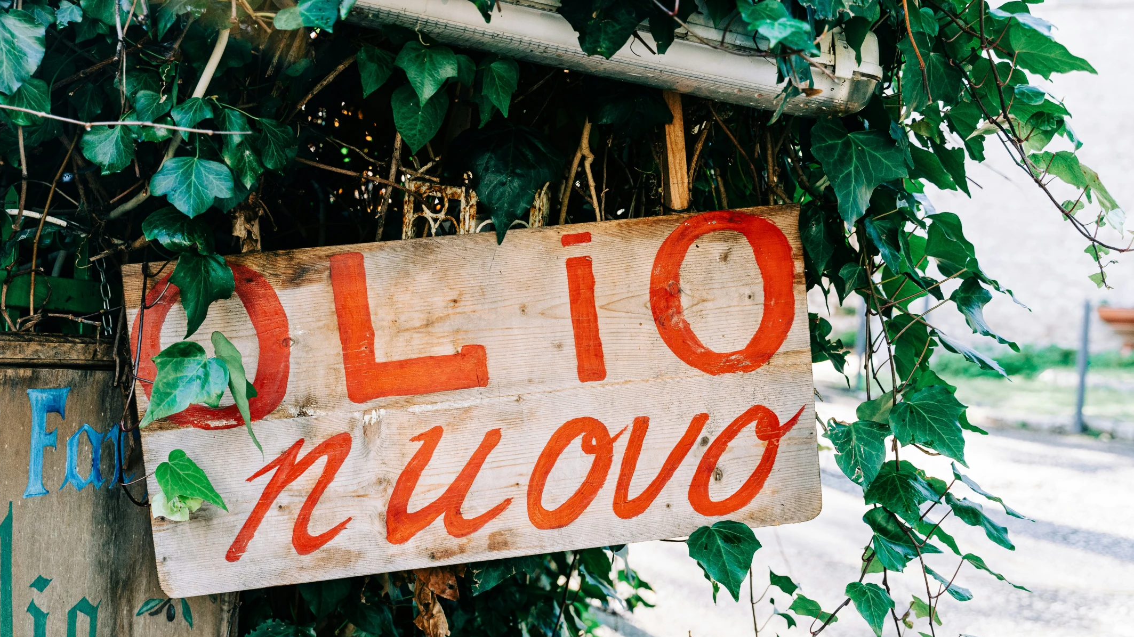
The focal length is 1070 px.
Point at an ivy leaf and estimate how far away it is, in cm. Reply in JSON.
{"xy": [236, 381], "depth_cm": 96.3}
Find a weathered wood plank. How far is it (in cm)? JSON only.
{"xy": [491, 392], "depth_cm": 106.9}
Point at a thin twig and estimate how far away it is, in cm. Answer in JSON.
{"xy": [103, 124], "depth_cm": 92.3}
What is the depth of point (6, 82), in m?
0.912
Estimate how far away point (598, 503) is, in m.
1.095
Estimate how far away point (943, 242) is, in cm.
111.8
